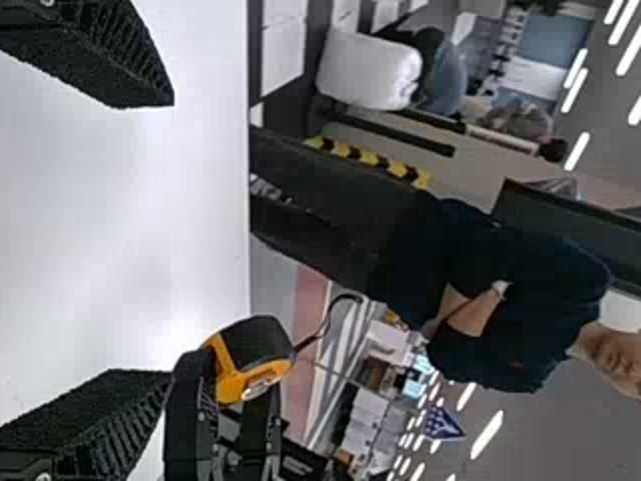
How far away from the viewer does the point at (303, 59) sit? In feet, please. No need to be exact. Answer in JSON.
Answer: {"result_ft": 8}
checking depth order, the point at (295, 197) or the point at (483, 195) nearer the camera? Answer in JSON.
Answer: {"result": "point at (295, 197)"}
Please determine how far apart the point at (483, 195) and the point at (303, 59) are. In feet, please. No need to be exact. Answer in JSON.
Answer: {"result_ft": 4}
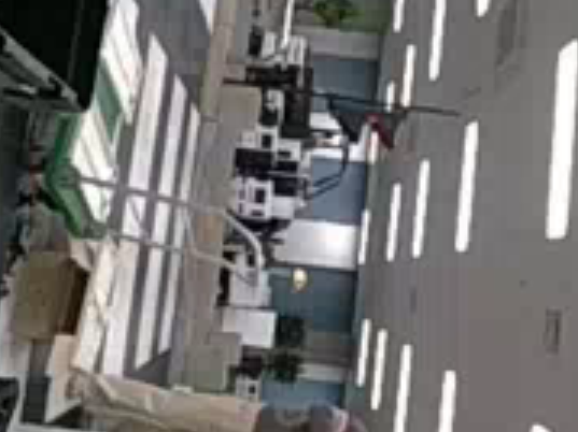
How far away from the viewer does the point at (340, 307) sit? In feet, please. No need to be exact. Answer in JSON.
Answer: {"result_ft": 39}
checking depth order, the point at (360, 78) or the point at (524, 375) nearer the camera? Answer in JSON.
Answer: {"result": "point at (524, 375)"}
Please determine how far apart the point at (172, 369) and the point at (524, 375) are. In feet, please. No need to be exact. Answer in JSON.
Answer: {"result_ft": 12}
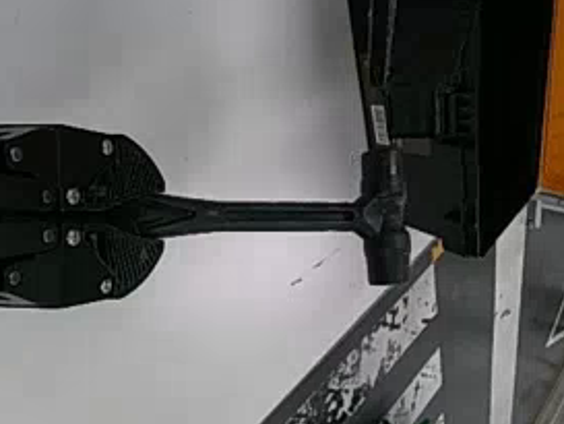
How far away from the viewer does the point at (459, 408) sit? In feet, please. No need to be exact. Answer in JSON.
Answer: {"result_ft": 12}
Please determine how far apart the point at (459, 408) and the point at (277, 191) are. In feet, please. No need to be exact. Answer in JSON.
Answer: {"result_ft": 12}
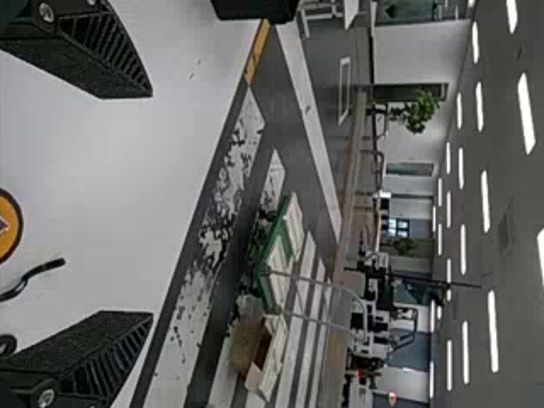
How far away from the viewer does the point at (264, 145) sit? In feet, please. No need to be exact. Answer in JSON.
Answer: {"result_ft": 10}
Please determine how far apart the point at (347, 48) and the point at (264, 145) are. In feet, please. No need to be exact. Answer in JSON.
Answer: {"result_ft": 15}
